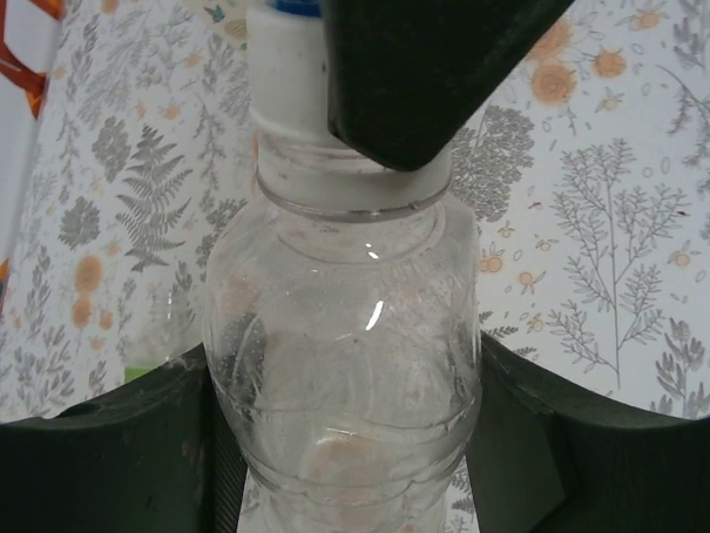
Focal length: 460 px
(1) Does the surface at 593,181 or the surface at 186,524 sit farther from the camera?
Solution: The surface at 593,181
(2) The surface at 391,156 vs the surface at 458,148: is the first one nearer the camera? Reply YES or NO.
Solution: YES
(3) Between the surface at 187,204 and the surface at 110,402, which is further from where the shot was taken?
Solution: The surface at 187,204
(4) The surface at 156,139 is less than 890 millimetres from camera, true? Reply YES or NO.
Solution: YES
